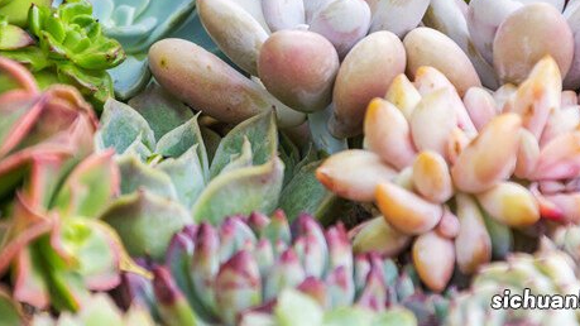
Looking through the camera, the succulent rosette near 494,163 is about 0.351 meters away.
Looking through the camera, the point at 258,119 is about 0.408 meters away.
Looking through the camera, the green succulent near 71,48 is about 0.407 meters away.
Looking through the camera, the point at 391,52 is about 0.392 meters away.
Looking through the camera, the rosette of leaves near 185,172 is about 0.381 meters away.
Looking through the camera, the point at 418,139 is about 0.363 meters away.
